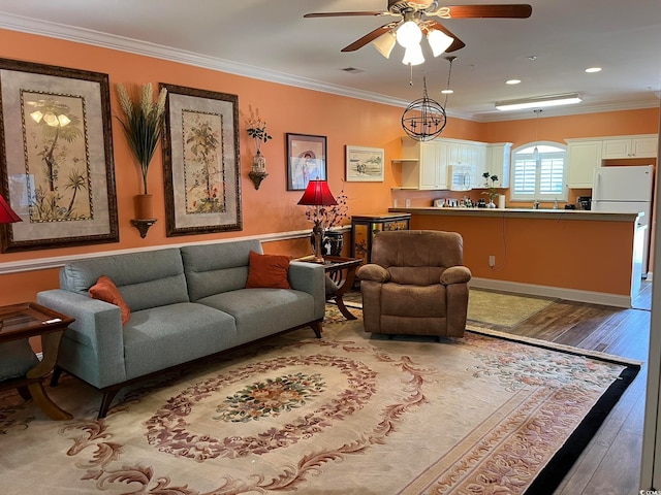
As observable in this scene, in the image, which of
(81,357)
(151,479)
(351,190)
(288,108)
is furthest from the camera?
(351,190)

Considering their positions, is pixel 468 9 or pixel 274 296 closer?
pixel 468 9

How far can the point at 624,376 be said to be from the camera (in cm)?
348

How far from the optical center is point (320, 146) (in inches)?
231

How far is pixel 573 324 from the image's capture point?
4816 millimetres

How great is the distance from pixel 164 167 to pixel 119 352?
1.98 metres

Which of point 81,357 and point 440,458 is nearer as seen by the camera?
point 440,458

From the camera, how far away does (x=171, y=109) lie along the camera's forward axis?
436cm

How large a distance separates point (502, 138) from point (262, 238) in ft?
18.2

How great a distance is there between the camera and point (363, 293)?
14.2ft

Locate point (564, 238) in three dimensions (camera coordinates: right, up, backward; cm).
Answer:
(284, 11, -582)

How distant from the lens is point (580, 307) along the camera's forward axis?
544 centimetres

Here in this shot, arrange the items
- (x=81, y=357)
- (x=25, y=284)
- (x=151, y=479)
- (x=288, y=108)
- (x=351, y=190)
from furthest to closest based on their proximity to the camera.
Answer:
(x=351, y=190), (x=288, y=108), (x=25, y=284), (x=81, y=357), (x=151, y=479)

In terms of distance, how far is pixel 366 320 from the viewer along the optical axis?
434cm

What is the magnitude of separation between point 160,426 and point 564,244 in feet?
16.4

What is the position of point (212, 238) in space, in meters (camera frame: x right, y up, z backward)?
(-1.19, 0.09, -4.82)

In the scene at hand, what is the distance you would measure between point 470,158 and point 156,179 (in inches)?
222

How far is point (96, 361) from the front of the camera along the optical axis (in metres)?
2.89

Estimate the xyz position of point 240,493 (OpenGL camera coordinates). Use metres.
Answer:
(-0.42, -1.13, -2.20)

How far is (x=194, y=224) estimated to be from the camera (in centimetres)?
464

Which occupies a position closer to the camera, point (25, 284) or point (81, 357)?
point (81, 357)

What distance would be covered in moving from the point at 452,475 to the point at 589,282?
13.8 feet

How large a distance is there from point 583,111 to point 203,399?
24.3 feet
